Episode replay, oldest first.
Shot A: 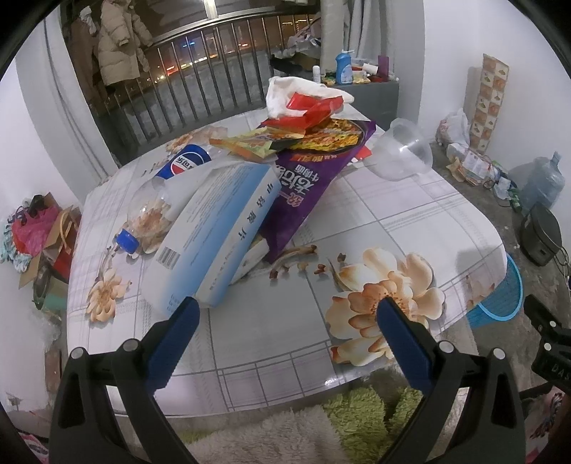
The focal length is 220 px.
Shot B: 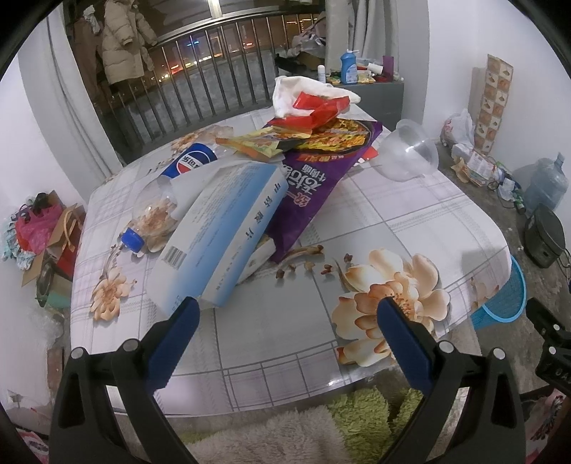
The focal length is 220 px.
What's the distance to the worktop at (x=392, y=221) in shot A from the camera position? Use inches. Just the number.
9.0
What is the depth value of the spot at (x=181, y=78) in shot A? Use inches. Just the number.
61.5
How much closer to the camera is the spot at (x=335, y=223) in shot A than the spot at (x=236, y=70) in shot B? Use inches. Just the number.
57.0
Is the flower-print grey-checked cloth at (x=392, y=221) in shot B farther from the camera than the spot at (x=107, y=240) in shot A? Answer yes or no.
No.
